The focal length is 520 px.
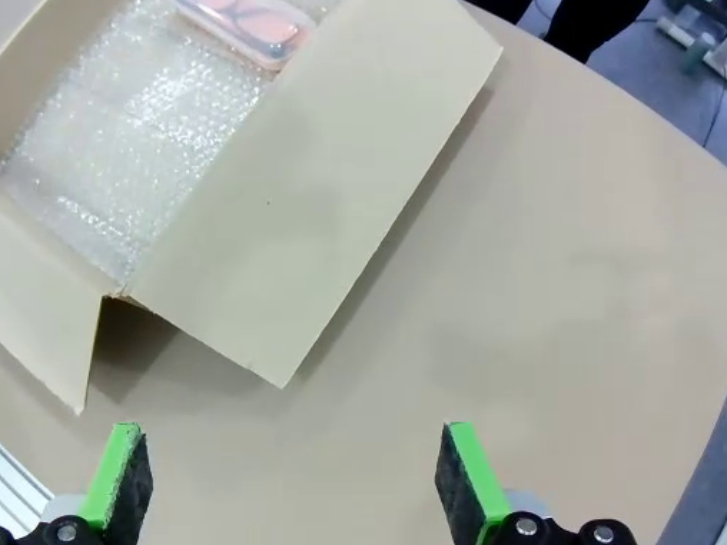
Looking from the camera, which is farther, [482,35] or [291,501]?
[482,35]

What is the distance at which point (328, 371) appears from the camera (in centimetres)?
38.8

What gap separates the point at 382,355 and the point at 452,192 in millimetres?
145

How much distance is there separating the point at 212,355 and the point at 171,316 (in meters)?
0.084

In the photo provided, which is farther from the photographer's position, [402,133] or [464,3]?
[464,3]

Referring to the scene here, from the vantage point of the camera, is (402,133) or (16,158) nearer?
(402,133)

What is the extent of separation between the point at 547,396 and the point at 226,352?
0.246m

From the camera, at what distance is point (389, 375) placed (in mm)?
388

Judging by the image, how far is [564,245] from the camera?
1.351 feet

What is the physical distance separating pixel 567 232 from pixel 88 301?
0.370m

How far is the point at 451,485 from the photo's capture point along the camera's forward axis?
0.401 feet

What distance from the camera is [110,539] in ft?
0.287

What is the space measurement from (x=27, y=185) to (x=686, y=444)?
2.094 ft

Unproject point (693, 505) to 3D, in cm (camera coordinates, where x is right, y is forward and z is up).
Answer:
(96.2, 116.5, -64.4)

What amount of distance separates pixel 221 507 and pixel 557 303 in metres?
0.313

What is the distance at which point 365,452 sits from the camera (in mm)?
375

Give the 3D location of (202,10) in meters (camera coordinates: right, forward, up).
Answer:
(-0.148, 0.431, 0.251)

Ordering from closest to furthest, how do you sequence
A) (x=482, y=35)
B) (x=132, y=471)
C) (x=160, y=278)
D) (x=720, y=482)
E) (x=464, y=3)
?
1. (x=132, y=471)
2. (x=160, y=278)
3. (x=482, y=35)
4. (x=464, y=3)
5. (x=720, y=482)

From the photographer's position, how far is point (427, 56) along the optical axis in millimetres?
381

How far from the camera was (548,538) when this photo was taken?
0.091 meters

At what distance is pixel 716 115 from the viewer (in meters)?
1.450

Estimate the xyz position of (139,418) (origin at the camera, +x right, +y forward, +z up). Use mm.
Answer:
(-180, 379, -117)

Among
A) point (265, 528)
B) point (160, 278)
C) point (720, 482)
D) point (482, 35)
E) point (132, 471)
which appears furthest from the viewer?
point (720, 482)
